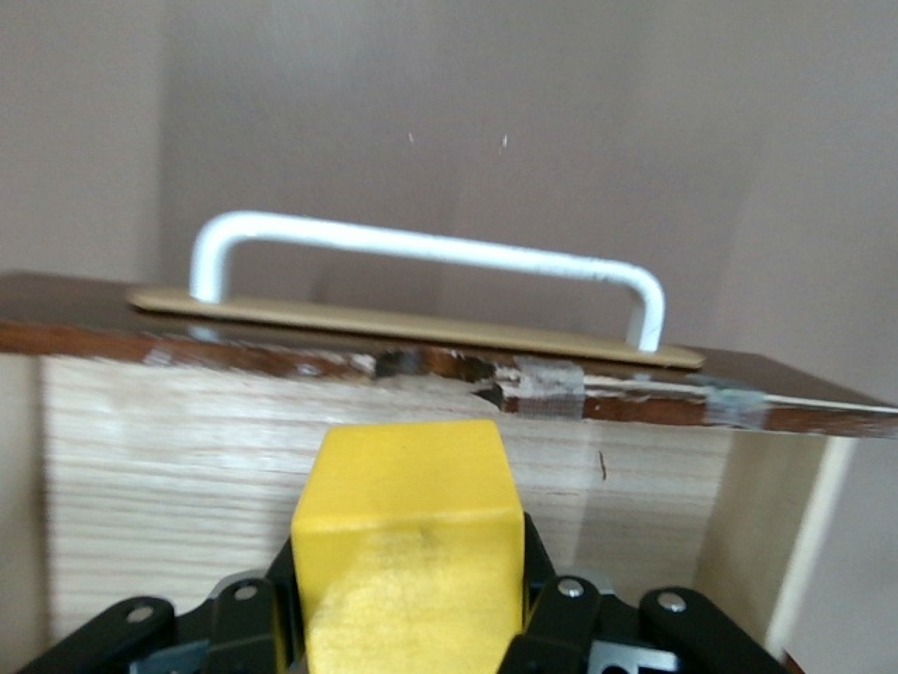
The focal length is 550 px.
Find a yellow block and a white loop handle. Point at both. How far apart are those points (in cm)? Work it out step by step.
Yellow block: at (410, 516), depth ≈ 11.6 cm
White loop handle: at (226, 230), depth ≈ 17.6 cm
Gap across the image ≈ 9.8 cm
Depth gap = 17.6 − 11.6 = 6.0 cm
Distance = √(gap across the image² + depth gap²) = √(9.8² + 6.0²) = 11.5 cm
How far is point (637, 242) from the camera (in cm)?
34.2
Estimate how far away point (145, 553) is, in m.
0.236
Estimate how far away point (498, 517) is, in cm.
11.7
